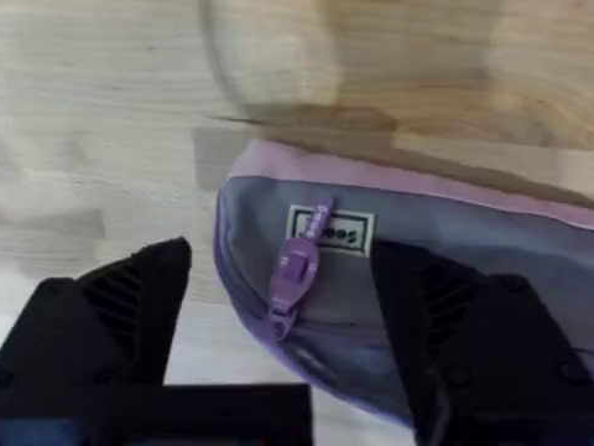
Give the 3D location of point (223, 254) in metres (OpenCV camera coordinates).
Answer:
(-0.034, 0.014, 0.207)

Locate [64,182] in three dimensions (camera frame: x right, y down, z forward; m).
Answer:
(-0.146, -0.025, 0.278)

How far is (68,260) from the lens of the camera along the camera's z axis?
1.028 ft

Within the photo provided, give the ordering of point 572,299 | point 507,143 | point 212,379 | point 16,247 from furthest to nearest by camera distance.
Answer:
point 212,379, point 16,247, point 507,143, point 572,299

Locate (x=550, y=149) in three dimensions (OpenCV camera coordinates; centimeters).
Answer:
(12.6, -3.7, 23.0)

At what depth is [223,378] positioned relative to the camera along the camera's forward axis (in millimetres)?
359

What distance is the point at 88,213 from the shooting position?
28.9cm

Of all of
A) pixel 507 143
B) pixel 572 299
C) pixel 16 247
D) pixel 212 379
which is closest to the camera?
pixel 572 299

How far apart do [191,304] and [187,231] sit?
63mm

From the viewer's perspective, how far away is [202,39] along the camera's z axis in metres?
0.22

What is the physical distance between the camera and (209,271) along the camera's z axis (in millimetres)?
301

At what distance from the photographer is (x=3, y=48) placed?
9.34 inches

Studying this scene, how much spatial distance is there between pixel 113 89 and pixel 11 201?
0.12 m

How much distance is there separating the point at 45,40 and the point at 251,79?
0.11m

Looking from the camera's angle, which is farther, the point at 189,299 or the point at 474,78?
the point at 189,299

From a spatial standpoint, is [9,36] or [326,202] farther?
[9,36]

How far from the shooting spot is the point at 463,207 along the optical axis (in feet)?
0.72

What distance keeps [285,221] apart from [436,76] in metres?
0.10

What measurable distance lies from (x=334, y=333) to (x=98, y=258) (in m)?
0.19

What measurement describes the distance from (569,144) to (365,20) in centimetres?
11.7

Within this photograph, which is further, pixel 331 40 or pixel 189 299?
pixel 189 299

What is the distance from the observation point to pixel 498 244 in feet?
0.71

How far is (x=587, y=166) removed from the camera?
0.23 metres
